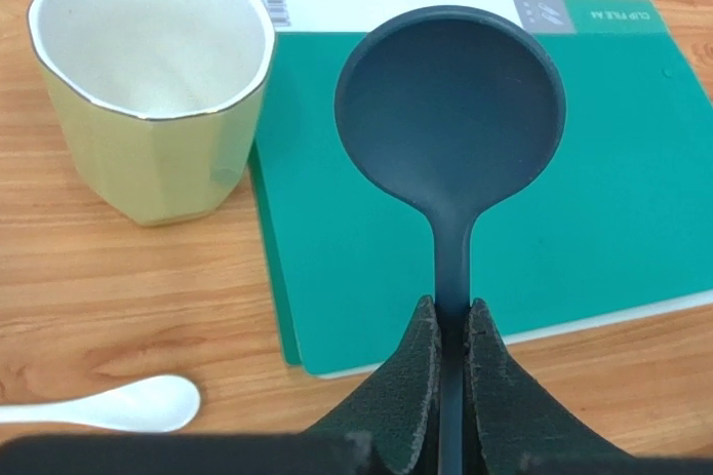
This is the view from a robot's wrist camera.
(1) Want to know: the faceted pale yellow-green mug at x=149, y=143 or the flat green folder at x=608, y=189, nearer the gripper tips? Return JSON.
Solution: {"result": "faceted pale yellow-green mug"}
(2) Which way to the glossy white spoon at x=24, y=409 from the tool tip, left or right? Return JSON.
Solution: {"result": "left"}
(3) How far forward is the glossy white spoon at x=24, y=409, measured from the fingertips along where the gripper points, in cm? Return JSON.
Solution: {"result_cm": 3.6}
